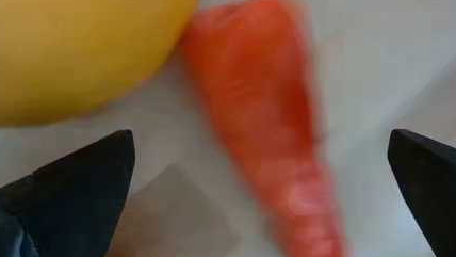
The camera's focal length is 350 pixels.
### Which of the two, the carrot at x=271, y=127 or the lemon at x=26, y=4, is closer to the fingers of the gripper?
The carrot.

